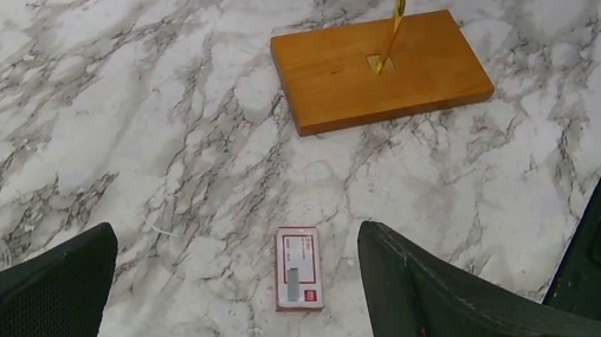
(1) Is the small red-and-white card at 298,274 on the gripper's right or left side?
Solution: right
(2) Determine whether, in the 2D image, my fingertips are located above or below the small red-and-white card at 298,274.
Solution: above
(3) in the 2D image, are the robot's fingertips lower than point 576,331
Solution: no
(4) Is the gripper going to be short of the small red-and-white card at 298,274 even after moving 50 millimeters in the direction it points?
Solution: yes
